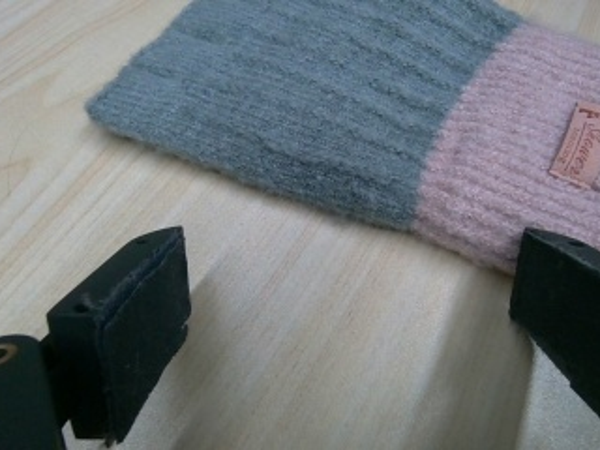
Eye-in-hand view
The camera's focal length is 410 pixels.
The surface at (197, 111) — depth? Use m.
0.126

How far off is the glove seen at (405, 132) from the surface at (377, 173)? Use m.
0.017

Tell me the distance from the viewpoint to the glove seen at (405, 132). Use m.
0.118

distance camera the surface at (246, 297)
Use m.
0.106

